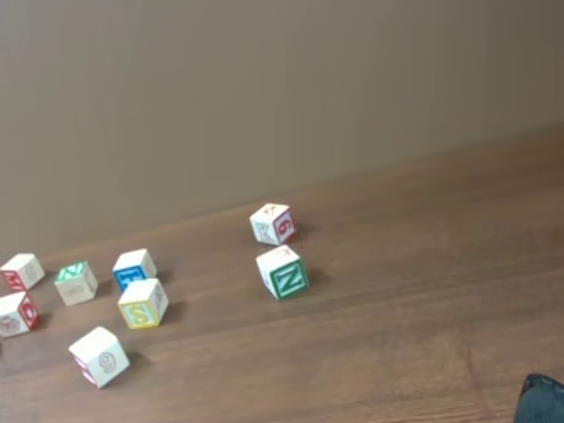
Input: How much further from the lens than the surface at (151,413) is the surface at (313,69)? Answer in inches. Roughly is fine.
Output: roughly 8 inches
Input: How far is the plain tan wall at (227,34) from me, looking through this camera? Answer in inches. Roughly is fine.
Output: roughly 22 inches
